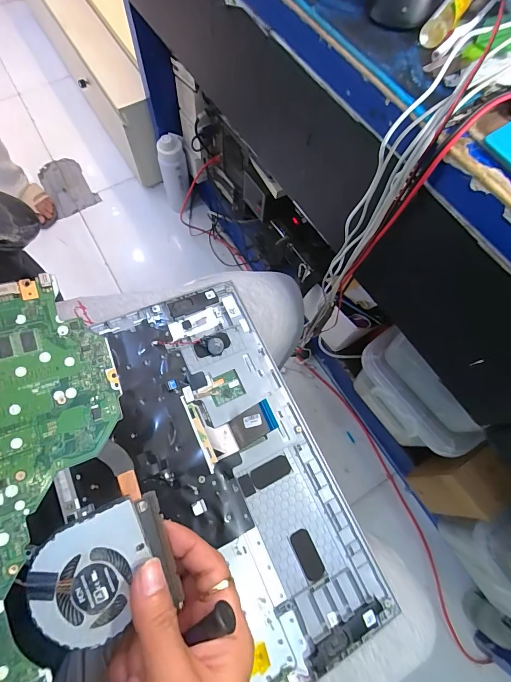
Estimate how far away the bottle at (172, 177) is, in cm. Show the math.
Opposite edges: (164, 134), (179, 213)
Physical size: about 24.6 cm
Size in pixels = sqrt((179 - 164)^2 + (213 - 134)^2) = 80 px
Focal length: about 360 px
Depth = focal length * physical size / size in pixels = 360 * 24.6 / 80 = 110.7 cm
